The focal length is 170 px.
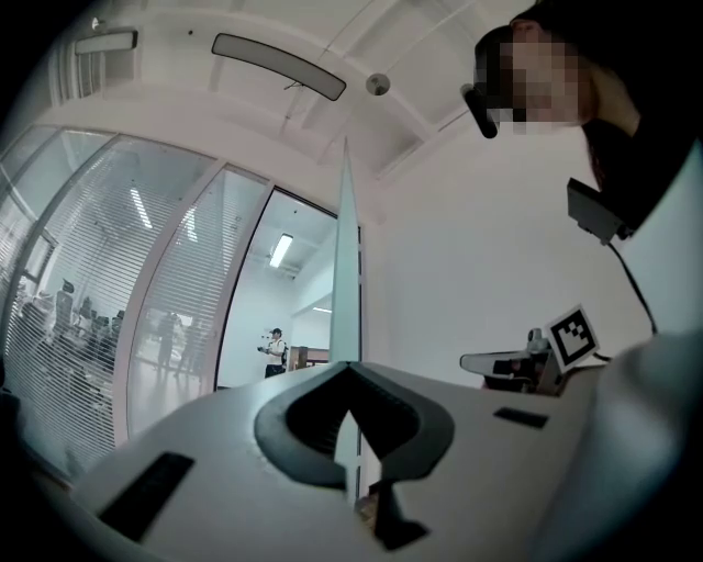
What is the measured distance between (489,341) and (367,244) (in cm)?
122.0

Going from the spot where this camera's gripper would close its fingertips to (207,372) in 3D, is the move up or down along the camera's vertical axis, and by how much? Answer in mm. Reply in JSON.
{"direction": "down", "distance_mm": 371}

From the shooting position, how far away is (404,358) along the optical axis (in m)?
1.11

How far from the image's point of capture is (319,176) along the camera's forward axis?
1.47 m

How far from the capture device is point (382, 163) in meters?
2.17

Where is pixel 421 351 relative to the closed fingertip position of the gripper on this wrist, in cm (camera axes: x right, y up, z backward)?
(47.9, -43.2, -92.5)

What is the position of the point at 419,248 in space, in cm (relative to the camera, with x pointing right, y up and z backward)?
(58.0, 27.5, -132.1)

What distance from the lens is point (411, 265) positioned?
1.33m

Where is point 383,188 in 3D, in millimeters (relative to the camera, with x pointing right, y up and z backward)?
(453, 1251, -2031)

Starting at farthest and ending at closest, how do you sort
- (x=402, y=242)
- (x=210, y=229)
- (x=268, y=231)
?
(x=402, y=242)
(x=268, y=231)
(x=210, y=229)

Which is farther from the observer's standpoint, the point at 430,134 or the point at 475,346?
the point at 430,134

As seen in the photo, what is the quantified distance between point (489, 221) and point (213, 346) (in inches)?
70.02

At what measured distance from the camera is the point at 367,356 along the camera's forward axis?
1.11 metres

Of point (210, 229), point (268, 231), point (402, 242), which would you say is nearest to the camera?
point (210, 229)

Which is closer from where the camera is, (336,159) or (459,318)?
(459,318)

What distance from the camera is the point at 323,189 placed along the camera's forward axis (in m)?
1.44

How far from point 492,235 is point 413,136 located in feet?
6.22

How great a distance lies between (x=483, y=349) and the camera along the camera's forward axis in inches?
29.37

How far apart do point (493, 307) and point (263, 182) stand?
1.77 meters

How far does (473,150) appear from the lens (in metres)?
1.10

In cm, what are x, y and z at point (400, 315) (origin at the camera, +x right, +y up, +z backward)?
(39.8, -27.4, -126.8)

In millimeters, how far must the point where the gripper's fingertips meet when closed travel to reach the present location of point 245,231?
1083

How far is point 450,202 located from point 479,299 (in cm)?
84.7

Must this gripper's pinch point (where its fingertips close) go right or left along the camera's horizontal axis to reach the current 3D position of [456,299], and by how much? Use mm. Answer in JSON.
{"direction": "right", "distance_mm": 684}

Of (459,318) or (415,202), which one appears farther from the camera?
(415,202)

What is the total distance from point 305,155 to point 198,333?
182.3 centimetres

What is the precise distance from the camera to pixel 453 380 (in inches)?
32.29
